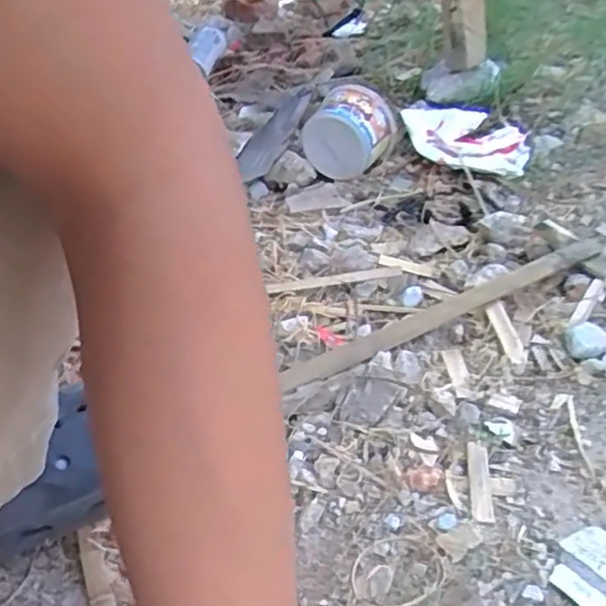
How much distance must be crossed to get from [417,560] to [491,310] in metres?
0.245

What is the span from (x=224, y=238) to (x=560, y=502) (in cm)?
31.4

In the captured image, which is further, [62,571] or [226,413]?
[62,571]

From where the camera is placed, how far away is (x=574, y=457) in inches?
18.19

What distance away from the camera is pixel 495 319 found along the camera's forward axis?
57.1cm

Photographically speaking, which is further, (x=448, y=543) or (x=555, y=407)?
(x=555, y=407)

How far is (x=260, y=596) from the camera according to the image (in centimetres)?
22.3

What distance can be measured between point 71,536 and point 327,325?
0.263 meters

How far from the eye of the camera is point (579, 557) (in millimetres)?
394

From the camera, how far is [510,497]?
44.0 centimetres

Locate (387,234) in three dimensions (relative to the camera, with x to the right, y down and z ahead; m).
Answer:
(0.091, -0.074, 0.735)

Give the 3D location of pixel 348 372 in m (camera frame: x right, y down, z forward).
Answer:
(0.035, 0.054, 0.531)

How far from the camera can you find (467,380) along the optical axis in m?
0.531

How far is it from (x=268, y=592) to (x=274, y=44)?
1.271 metres

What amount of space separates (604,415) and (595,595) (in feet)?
0.519

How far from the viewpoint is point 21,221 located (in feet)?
0.930

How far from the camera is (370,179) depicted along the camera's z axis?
0.866 m

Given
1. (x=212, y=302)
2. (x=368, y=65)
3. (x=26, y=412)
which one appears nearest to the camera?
(x=212, y=302)

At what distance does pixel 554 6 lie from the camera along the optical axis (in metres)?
1.472

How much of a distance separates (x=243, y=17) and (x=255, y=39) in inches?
8.22

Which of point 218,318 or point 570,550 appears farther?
point 570,550

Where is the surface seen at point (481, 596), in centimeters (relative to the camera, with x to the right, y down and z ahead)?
(9.8, 16.2, 37.9)

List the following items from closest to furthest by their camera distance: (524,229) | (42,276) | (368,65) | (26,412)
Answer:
(42,276), (26,412), (524,229), (368,65)
